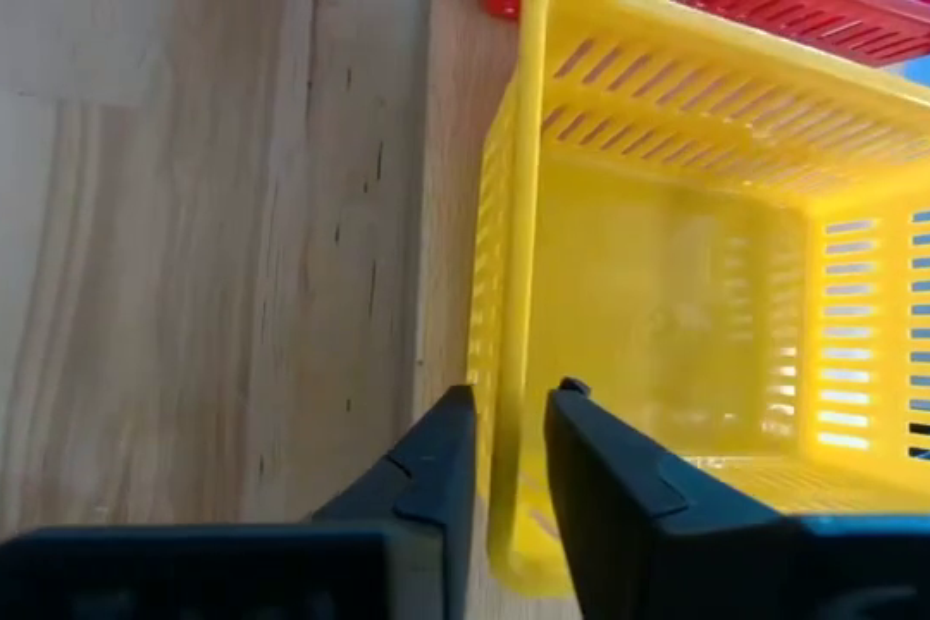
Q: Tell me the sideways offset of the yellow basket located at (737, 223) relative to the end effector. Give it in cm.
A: right 9.7
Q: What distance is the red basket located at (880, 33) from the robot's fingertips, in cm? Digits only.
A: 22.3
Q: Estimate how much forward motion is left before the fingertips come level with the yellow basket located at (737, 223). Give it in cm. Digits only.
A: 12.0
